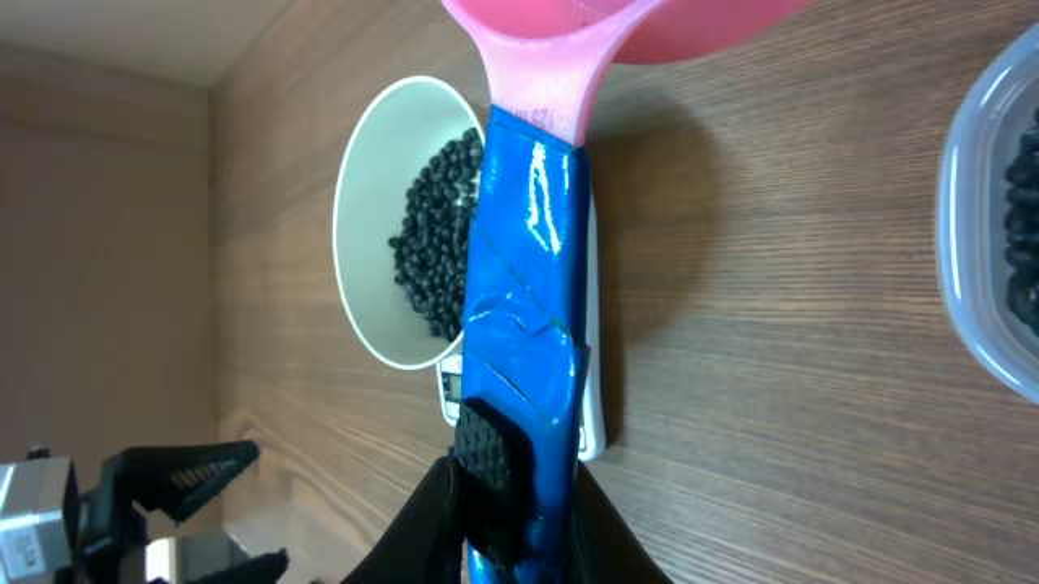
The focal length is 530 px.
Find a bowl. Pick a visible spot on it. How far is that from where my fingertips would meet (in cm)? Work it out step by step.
Where the fingertips would meet: pixel (512, 484), depth ≈ 9.5 cm
Bowl: pixel (994, 115), depth ≈ 14.8 cm
Ahead = object depth − fingertip depth = 14.8 − 9.5 = 5.3 cm
Right of the fingertips ≈ 13.6 cm
Down from the fingertips ≈ -8.5 cm
Total distance = √(ahead² + right² + down²) = √(5.3² + 13.6² + (-8.5)²) = 16.9 cm
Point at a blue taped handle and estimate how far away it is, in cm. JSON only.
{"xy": [525, 351], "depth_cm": 7.6}
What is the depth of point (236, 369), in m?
0.86
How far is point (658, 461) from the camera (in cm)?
30.5
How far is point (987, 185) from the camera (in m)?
0.15
